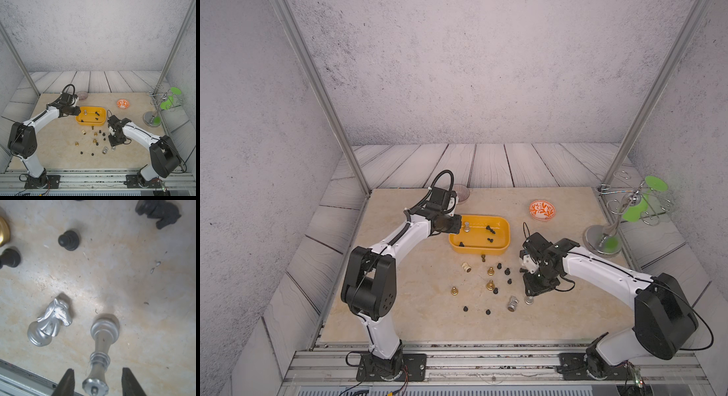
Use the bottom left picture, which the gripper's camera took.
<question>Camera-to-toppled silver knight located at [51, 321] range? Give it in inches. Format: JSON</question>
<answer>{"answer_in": 5.4}</answer>
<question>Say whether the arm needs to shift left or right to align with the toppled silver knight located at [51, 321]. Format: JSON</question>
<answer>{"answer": "left"}</answer>
